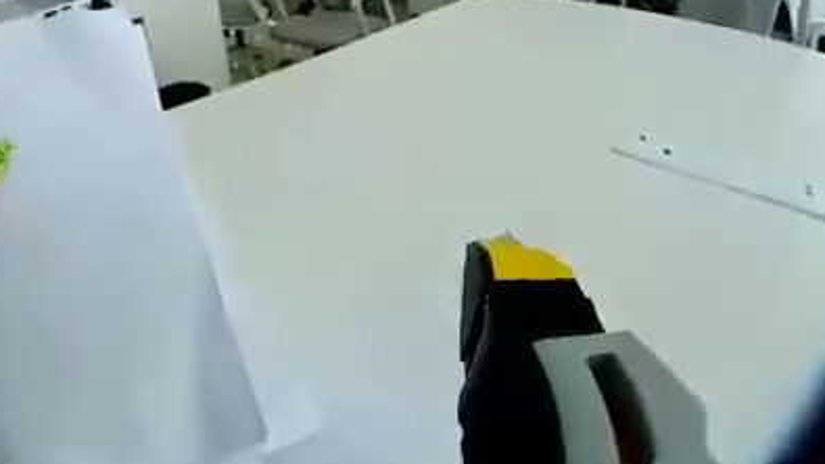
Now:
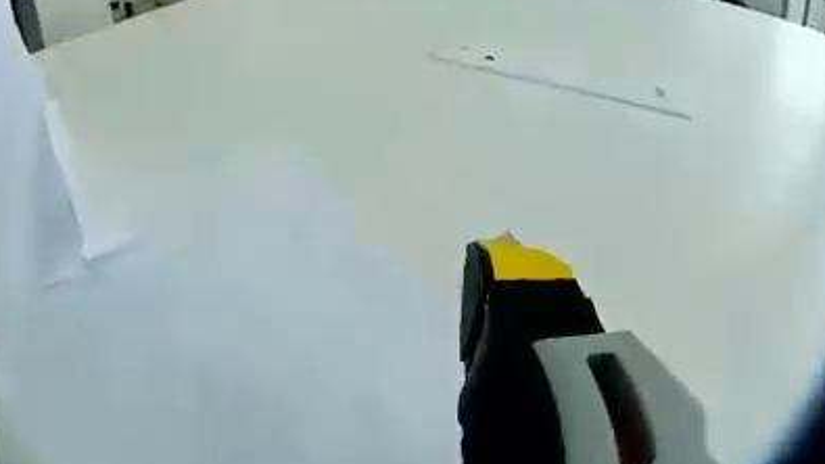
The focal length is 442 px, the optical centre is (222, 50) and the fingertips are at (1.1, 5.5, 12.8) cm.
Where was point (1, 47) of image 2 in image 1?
[134, 129]
